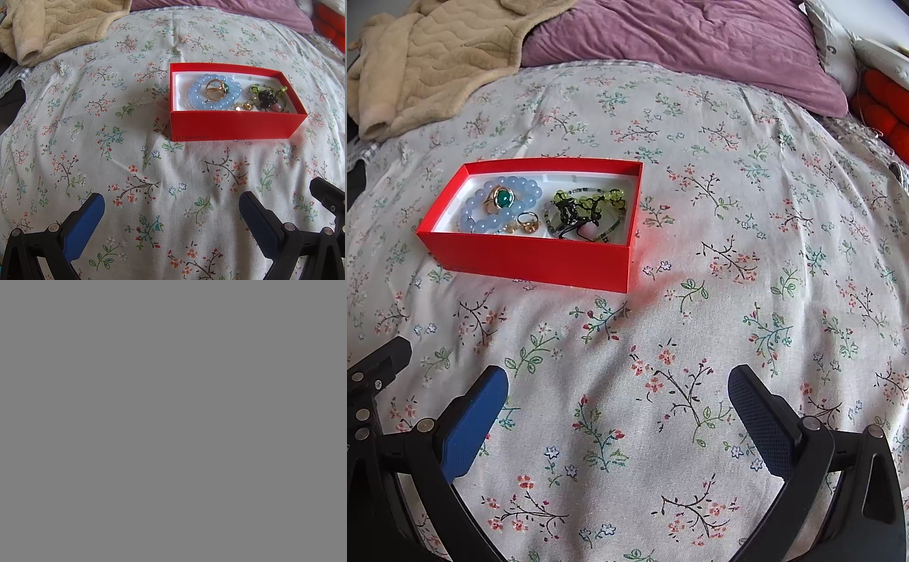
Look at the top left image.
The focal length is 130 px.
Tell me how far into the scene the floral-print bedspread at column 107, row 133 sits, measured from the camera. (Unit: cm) Looks like 20.9 cm.
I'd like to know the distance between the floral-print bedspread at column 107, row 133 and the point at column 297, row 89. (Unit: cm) Estimated: 36.5 cm.
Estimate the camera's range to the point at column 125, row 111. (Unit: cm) Looks like 22.3 cm.
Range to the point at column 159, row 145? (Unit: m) Roughly 0.195 m.
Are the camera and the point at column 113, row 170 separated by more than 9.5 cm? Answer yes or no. Yes.
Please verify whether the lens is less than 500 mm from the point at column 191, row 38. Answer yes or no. Yes.
